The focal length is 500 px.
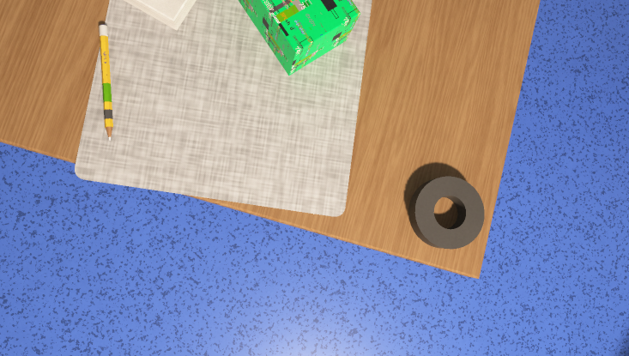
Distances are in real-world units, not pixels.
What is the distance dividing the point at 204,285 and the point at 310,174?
797mm

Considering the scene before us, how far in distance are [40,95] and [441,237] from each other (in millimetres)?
394

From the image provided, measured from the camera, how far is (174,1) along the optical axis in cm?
45.6

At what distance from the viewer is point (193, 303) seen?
1181mm

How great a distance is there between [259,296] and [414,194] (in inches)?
31.45

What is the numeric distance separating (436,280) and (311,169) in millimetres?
890

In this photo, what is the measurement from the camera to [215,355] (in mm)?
1175

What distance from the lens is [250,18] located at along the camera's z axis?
0.49m

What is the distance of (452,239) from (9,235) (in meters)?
1.07

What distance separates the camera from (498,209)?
4.316 feet

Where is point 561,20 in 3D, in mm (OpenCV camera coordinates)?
(692, -442, 1404)

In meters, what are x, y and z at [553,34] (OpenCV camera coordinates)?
(0.664, -0.399, 1.395)

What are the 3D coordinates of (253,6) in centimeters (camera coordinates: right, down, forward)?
(-5.6, -15.7, 45.4)

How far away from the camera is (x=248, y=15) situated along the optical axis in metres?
0.49

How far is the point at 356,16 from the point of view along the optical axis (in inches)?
17.26

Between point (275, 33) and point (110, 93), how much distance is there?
163 mm

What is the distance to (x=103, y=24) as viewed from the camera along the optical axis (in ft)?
1.51

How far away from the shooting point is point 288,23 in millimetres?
425
